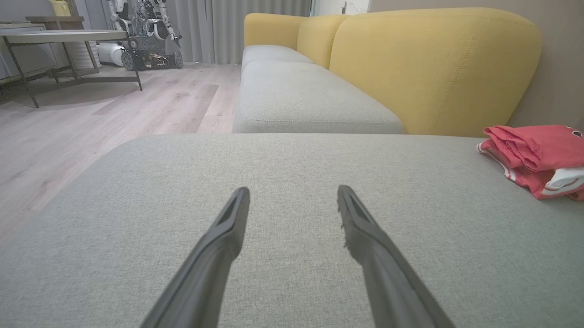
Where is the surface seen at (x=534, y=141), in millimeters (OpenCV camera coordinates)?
(401, -54, 348)

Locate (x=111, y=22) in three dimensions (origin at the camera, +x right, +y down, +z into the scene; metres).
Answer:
(-2.298, -1.942, 2.701)

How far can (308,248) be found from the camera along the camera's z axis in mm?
235

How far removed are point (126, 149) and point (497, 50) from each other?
36.67 inches

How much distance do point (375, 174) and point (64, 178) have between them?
1.19 meters

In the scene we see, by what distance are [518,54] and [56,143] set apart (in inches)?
76.23

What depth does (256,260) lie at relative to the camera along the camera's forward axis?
0.22 meters

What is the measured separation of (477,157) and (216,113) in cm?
151.3

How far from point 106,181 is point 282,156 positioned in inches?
10.45

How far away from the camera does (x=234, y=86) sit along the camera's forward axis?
2.27 metres

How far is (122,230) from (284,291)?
189mm

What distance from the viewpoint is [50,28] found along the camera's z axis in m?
1.87

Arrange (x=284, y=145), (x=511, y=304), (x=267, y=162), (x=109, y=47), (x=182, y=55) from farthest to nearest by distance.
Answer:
(x=182, y=55) → (x=109, y=47) → (x=284, y=145) → (x=267, y=162) → (x=511, y=304)

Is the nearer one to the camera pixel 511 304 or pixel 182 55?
pixel 511 304

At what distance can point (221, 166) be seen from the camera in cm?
35.1

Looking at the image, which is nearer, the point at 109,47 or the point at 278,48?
the point at 278,48

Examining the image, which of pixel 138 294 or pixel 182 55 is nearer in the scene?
pixel 138 294

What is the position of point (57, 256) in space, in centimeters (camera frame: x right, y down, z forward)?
(-23.5, 8.3, 21.1)

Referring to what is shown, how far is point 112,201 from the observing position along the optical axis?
27.7cm

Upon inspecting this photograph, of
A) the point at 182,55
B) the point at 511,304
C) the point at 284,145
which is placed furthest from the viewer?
the point at 182,55

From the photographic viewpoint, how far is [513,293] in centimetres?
21.1

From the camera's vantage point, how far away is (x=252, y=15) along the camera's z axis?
254.5 centimetres

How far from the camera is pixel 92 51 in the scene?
2.41m
